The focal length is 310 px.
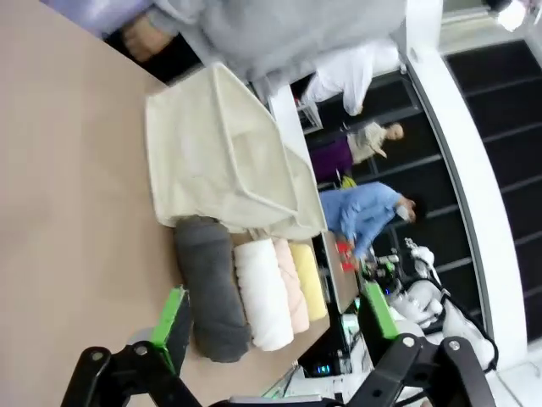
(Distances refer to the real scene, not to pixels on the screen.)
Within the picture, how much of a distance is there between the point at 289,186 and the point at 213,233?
0.272 meters

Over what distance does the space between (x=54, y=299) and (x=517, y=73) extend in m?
5.599

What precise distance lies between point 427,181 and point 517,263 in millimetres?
1781

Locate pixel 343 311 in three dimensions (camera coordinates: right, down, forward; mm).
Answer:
(511, 723, 2035)

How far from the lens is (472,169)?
3.612 metres

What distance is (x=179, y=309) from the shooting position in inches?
4.70

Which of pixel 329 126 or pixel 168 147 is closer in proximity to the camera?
pixel 168 147

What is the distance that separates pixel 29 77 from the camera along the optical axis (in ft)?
0.791

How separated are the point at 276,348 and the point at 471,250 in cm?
421.8

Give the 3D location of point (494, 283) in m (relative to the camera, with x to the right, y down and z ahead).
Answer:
(3.002, 1.005, 3.251)

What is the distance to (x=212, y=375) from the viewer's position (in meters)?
0.410

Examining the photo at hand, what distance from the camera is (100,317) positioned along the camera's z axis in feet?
0.900

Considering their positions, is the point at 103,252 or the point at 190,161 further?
the point at 190,161

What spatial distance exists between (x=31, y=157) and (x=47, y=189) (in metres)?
0.038

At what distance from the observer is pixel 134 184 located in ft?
1.266

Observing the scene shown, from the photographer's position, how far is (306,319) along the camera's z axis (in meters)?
0.666

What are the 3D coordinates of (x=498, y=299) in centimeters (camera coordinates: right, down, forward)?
(304.0, 121.8, 317.3)

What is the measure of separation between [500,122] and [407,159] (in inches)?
63.61

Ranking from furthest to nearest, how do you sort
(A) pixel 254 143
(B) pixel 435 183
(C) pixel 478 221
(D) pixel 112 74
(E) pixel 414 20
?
(B) pixel 435 183, (C) pixel 478 221, (E) pixel 414 20, (A) pixel 254 143, (D) pixel 112 74

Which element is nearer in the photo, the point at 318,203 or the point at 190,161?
the point at 190,161

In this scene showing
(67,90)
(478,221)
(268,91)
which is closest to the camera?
(67,90)

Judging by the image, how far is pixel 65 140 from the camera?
0.287 metres

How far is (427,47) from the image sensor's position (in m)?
3.708
